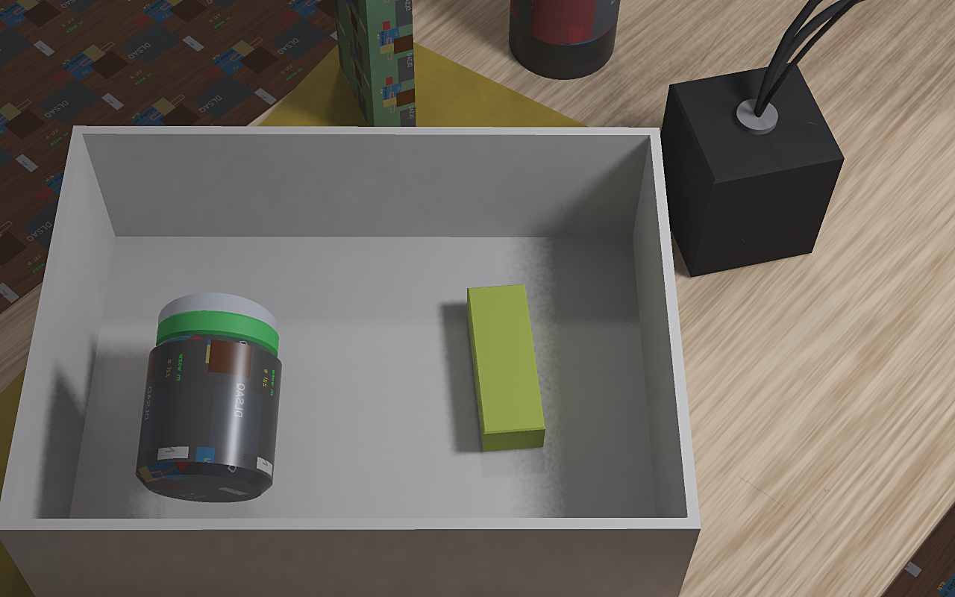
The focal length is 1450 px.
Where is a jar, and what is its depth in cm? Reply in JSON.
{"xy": [210, 408], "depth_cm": 83.3}
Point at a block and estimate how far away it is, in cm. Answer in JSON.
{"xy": [504, 369], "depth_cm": 98.7}
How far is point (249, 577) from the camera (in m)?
0.875
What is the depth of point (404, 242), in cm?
108.0
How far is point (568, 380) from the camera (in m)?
1.014
